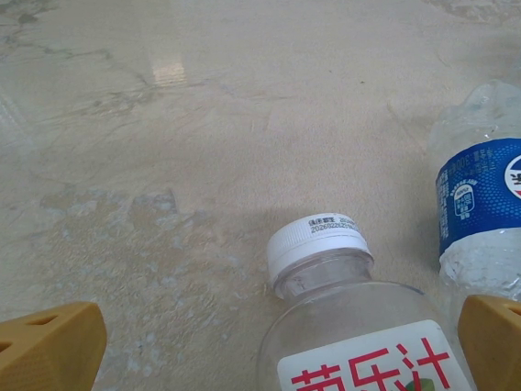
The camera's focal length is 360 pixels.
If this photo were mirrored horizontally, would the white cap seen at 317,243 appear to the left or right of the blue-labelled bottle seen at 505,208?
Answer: Right.
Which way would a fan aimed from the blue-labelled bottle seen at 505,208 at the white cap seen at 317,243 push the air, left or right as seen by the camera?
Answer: Left.
